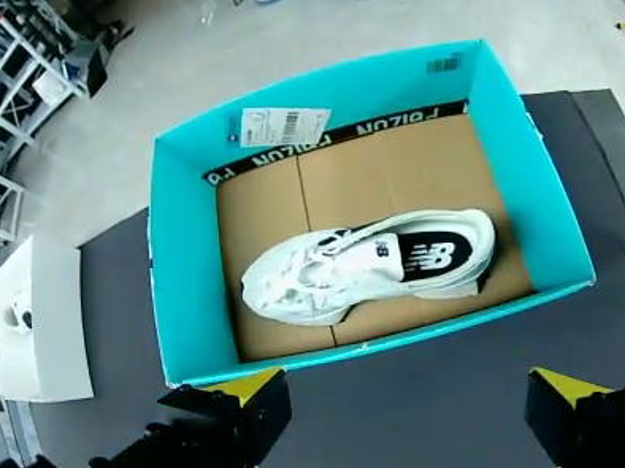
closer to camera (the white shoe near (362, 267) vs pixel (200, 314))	The white shoe near (362, 267).
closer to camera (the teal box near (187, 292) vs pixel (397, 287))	Pixel (397, 287).
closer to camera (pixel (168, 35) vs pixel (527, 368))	Pixel (527, 368).
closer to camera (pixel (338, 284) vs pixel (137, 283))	Pixel (338, 284).
